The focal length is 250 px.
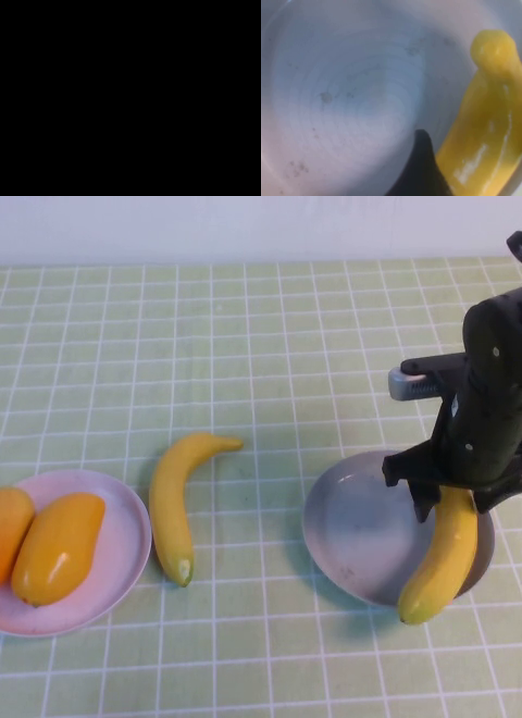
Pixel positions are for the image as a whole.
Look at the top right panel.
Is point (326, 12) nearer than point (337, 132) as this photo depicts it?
Yes

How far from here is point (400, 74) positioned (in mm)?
156

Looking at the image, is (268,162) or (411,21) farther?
(268,162)

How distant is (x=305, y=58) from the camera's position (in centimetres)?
15.2

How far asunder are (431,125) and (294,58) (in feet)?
0.317

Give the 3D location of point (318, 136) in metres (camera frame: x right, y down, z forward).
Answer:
(-0.048, 0.022, 0.166)

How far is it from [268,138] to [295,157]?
2.2 cm

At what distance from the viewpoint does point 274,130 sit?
164mm

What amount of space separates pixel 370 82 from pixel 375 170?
63mm

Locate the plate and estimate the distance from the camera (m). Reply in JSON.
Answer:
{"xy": [343, 94], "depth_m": 0.159}

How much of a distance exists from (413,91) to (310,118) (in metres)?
0.069

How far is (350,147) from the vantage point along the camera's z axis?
0.169 metres

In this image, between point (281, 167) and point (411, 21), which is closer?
point (411, 21)

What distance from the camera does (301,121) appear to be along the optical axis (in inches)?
6.41

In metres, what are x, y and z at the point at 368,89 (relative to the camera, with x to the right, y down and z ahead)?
(-0.015, -0.009, 0.158)

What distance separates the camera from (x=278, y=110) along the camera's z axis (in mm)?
160

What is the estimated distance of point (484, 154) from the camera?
5.10 inches

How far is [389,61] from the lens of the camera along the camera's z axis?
0.504 feet

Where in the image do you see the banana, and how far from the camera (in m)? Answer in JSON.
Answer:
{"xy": [483, 130], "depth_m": 0.132}
